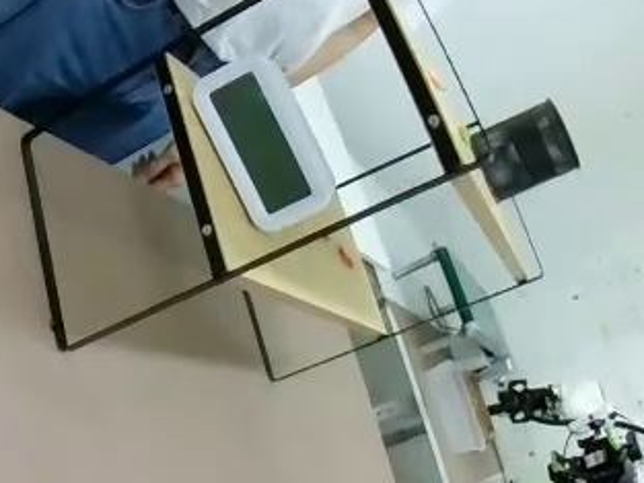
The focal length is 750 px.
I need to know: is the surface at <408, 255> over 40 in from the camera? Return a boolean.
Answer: True
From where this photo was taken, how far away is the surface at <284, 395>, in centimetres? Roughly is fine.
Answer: About 95 cm.
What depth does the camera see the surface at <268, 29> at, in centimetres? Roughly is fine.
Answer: The depth is 94 cm.
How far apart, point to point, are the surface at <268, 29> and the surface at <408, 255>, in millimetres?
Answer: About 1766 mm, straight-line.
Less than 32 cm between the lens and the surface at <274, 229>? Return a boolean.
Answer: False
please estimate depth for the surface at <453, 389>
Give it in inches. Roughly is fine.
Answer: Approximately 94 in.
